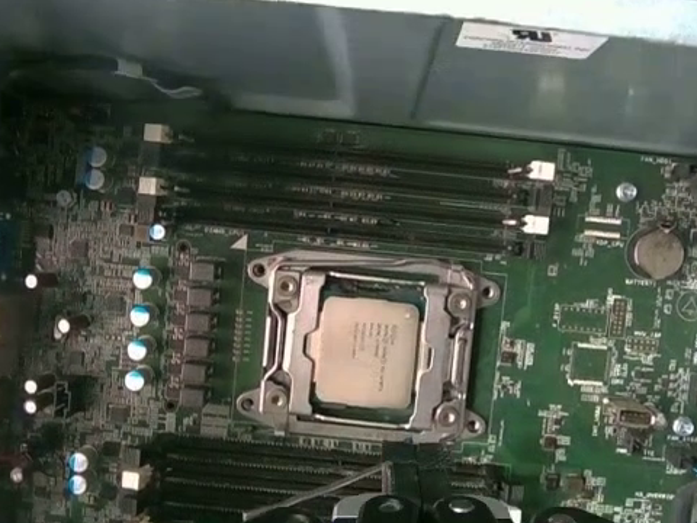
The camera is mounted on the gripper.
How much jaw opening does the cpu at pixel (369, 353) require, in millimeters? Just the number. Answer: 43
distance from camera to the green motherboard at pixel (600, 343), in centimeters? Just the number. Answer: 24.0
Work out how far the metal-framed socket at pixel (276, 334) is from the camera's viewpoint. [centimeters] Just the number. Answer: 23.5
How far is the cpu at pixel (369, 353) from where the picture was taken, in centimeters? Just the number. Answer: 23.1
